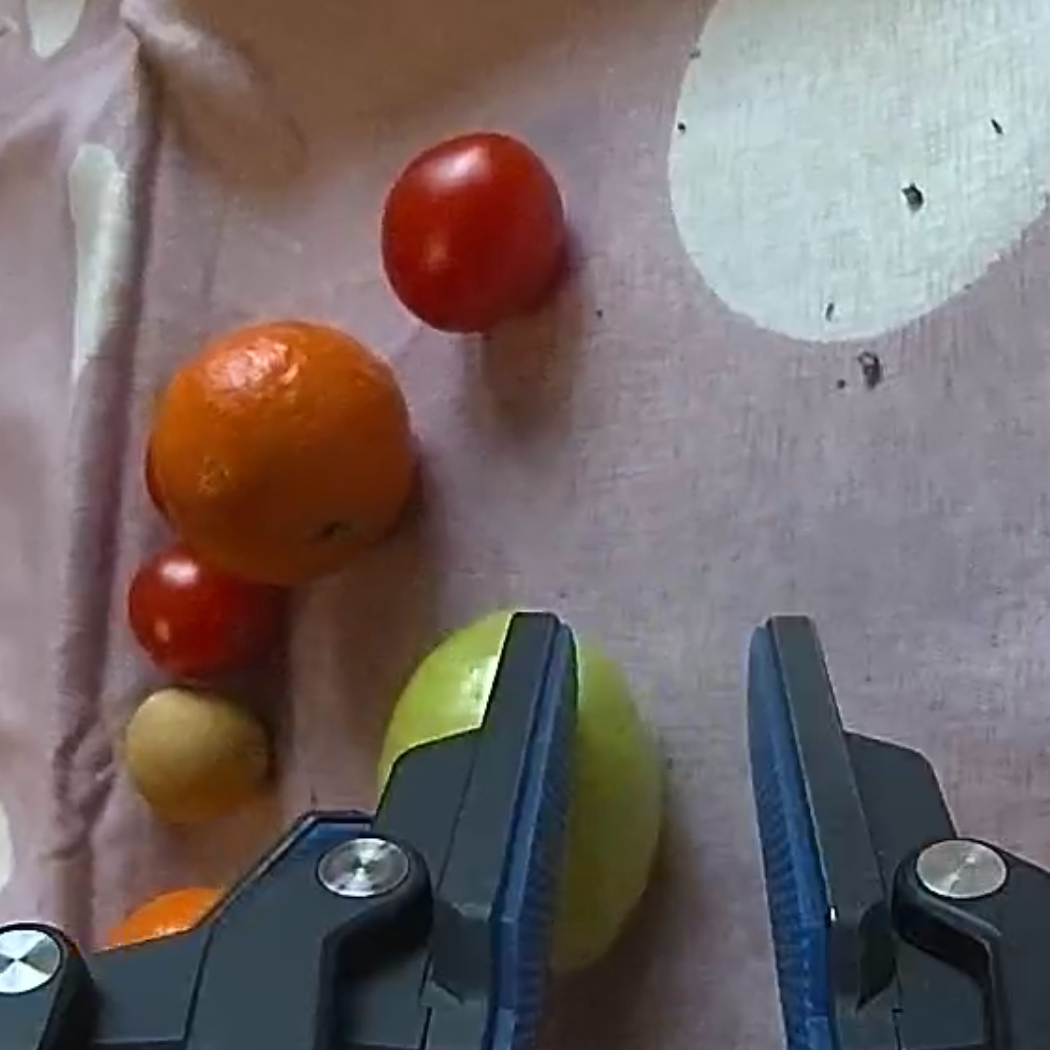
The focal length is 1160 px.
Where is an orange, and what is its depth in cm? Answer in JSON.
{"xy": [277, 444], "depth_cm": 16.0}
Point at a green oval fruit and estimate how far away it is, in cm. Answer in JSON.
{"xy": [620, 783], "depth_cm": 12.5}
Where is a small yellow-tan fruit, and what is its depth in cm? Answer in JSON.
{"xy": [193, 749], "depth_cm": 17.9}
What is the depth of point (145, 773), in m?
0.18
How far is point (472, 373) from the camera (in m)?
0.18
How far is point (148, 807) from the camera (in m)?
0.19
